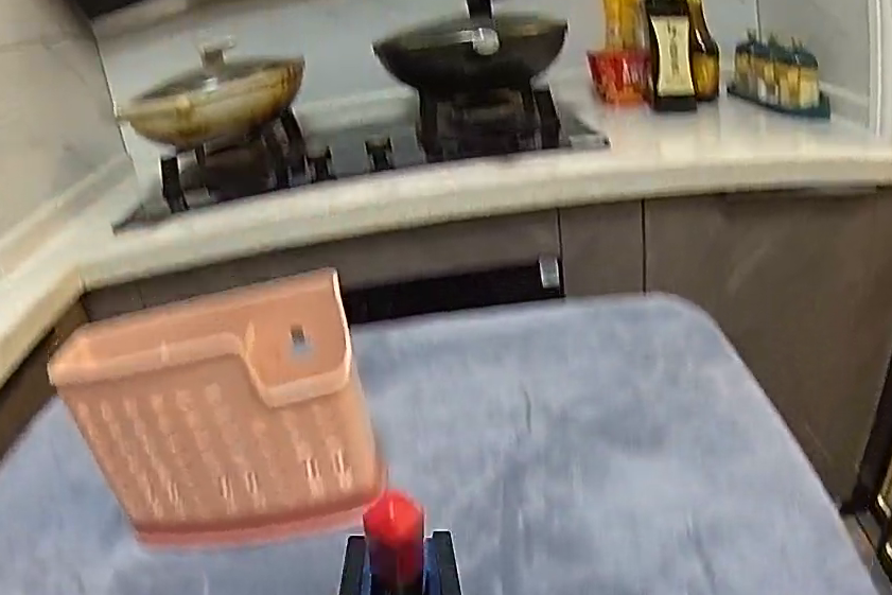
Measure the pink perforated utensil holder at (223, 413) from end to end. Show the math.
Actual size ≈ 16.1 cm
Endpoints: (187, 301), (244, 539)
Size in the image = √((244 - 187)² + (539 - 301)²) = 245 px
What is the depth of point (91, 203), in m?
1.129
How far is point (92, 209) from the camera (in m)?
1.124
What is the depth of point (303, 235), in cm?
83.1
